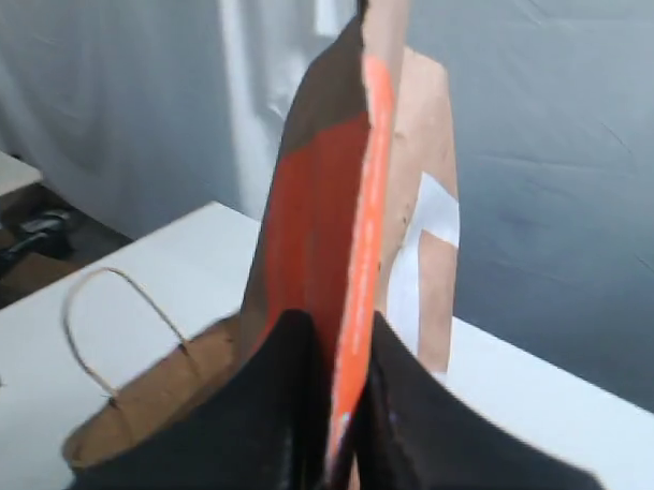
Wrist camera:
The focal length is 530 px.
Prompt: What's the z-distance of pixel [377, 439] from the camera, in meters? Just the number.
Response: 0.082

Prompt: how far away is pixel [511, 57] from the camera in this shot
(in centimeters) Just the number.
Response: 93.5

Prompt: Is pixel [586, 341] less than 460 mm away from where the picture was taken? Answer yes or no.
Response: no

